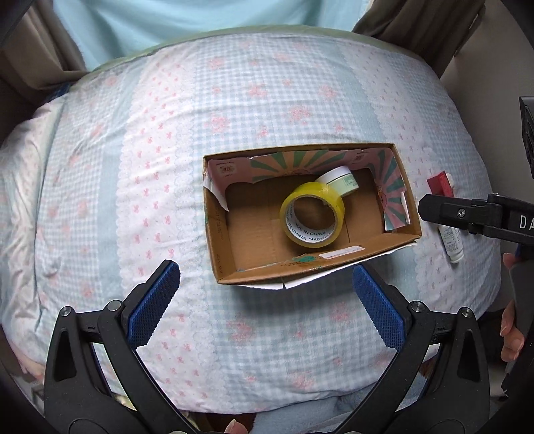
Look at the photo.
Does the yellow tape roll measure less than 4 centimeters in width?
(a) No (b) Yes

(a)

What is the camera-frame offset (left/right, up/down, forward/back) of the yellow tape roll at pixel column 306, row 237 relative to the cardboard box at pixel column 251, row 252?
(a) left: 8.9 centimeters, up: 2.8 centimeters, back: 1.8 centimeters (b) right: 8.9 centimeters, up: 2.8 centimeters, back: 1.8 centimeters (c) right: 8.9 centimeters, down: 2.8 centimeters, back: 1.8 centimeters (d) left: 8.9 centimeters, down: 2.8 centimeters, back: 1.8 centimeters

(b)

